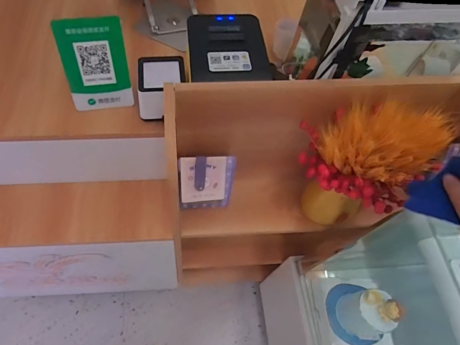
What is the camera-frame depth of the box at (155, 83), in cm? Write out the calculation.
Edges: (160, 56), (160, 120)
Physical size across the line of sight ≈ 12.2 cm
Size in pixels = 120 − 56 = 64 px
Focal length ≈ 310 px
Distance = focal length × physical size / size in pixels = 310 × 12.2 / 64 = 59.1 cm
